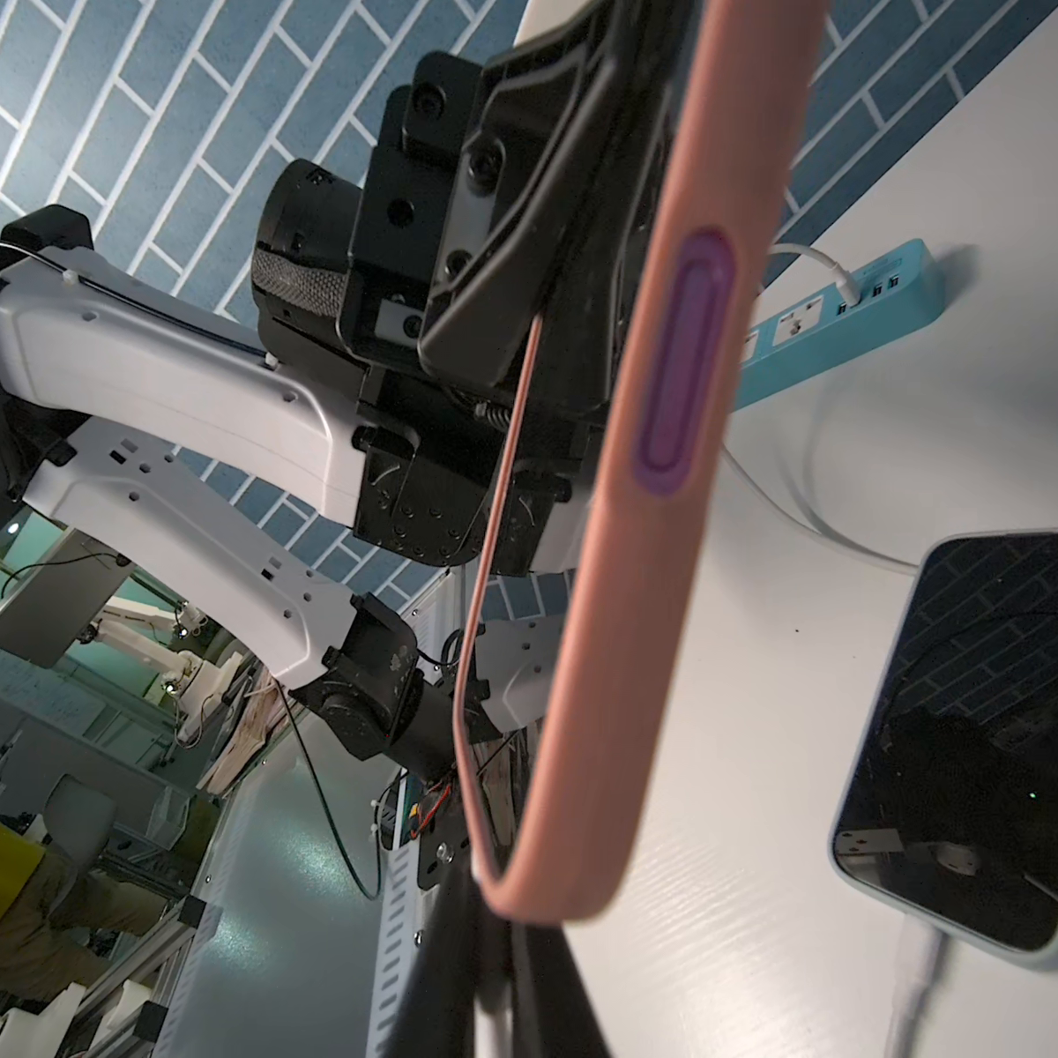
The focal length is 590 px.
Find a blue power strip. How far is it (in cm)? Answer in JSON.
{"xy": [818, 336], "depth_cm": 39.7}
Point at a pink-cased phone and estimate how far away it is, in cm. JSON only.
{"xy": [760, 38], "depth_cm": 5.0}
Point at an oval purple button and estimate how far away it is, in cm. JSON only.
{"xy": [701, 292], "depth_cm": 5.1}
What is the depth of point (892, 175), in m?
0.495
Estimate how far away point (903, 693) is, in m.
0.245
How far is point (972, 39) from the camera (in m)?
0.483
